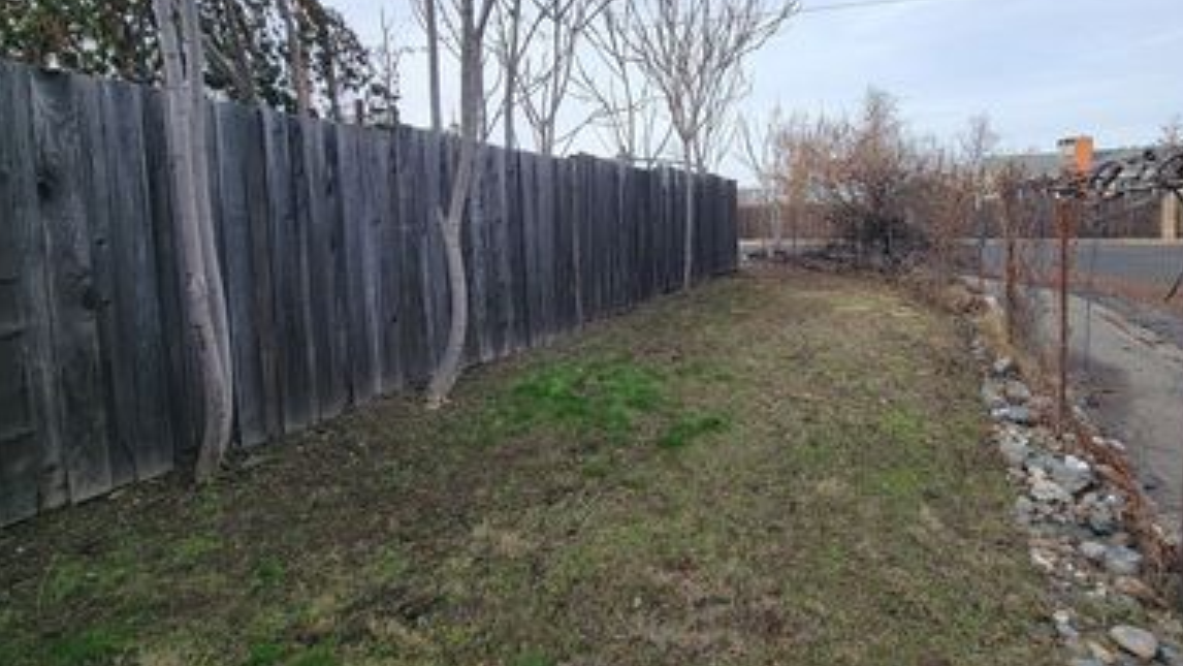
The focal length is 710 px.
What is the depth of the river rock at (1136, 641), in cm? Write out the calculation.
Edge pixels: (1110, 628), (1158, 652)
True size ≈ 15.9 cm
Size in pixels = sqrt((1158 - 1110)^2 + (652 - 628)^2) = 54 px
Depth = focal length * true size / size in pixels = 710 * 15.9 / 54 = 209.1 cm
